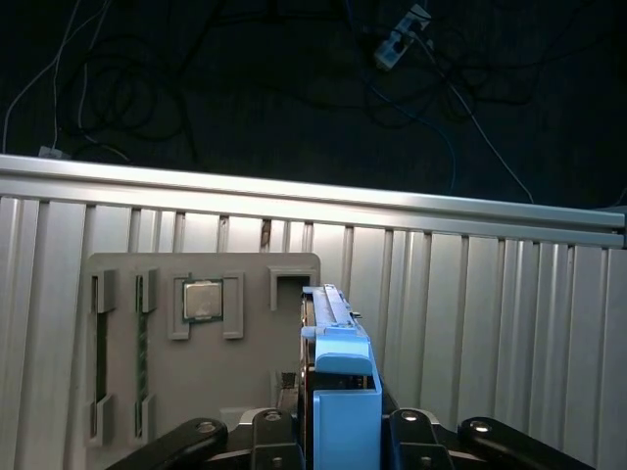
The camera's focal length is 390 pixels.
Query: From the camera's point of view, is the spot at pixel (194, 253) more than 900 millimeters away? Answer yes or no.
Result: no
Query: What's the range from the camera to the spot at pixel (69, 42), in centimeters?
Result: about 116.0 centimeters
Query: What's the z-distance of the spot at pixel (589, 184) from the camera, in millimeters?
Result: about 1330 millimeters
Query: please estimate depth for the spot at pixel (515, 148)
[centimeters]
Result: about 130.7 centimeters
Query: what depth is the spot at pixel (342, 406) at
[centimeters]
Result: about 11.1 centimeters
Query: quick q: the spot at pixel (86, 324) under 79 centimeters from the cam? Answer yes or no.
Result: yes
